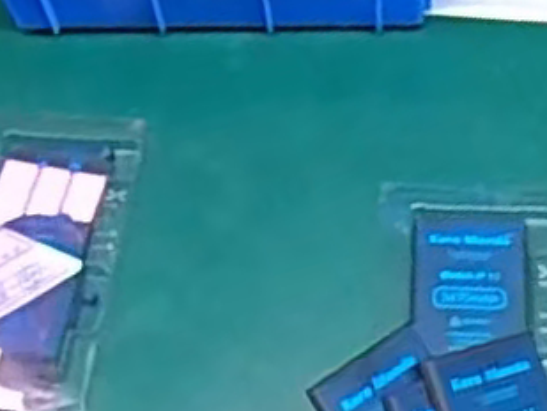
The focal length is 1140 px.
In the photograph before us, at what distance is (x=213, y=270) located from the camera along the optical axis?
1.483 ft

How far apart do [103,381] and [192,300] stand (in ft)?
0.146

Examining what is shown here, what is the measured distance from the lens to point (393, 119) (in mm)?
473

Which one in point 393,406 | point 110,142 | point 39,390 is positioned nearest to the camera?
point 393,406

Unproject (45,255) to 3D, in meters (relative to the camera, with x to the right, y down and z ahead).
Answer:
(-0.089, 0.019, 0.454)

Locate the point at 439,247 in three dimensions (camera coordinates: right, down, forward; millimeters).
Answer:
(64, 16, 438)

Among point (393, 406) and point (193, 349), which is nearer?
point (393, 406)

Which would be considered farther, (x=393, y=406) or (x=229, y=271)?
(x=229, y=271)

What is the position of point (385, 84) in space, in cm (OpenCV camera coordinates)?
(4.8, -5.2, 48.4)

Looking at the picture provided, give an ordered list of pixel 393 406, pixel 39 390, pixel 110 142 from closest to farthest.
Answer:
pixel 393 406 < pixel 39 390 < pixel 110 142

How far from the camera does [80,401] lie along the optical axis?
43.2 cm

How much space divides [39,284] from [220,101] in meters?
0.105

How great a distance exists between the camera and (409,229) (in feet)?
1.451

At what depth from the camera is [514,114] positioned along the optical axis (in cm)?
46.9

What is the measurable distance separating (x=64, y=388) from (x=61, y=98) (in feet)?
0.420

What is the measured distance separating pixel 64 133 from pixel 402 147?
14.1cm

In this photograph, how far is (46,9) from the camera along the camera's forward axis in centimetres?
49.2

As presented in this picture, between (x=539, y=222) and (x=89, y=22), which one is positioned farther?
(x=89, y=22)

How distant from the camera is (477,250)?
1.427 ft

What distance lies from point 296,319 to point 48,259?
10.1 centimetres

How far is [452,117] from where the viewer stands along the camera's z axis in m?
0.471

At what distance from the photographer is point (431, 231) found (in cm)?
44.1

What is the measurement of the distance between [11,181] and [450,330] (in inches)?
7.38
